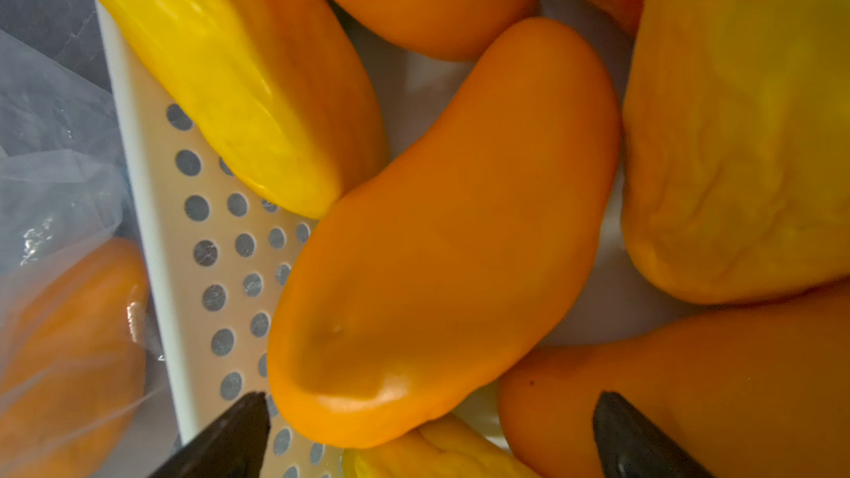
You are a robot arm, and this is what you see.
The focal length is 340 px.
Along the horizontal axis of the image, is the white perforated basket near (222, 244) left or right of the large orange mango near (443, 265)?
Left.
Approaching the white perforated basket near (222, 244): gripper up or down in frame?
Up.
